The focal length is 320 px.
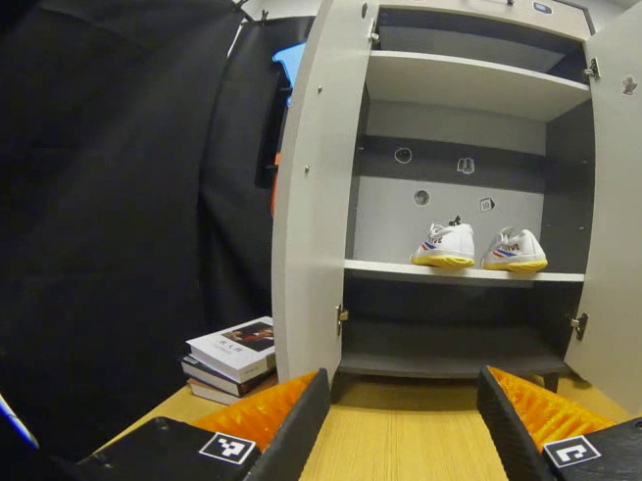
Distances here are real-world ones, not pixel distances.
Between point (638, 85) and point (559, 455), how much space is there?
54.8cm

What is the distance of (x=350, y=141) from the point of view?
18.12 inches

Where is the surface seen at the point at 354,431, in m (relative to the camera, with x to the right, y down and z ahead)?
(0.028, 0.361, 0.435)

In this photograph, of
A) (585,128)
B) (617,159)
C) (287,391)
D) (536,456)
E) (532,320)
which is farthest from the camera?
(532,320)

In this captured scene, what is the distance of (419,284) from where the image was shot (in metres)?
0.693

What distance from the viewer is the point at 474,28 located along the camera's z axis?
0.465 metres

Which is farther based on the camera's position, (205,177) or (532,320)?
(205,177)

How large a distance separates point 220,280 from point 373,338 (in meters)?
0.638

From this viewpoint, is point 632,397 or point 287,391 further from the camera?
point 632,397

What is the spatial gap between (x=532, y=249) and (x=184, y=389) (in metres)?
0.729

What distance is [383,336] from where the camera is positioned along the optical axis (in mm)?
599

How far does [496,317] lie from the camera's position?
65.2 cm

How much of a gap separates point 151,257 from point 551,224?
41.13 inches

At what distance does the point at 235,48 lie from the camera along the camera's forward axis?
3.187 feet

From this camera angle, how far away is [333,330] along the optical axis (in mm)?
458

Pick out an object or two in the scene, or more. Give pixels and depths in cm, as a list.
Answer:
- wooden floor (399, 469): 33.0 cm
- shoe cabinet (468, 175): 66.3 cm

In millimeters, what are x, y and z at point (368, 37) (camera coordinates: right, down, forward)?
(50, -401, 440)

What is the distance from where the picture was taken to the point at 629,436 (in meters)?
0.039
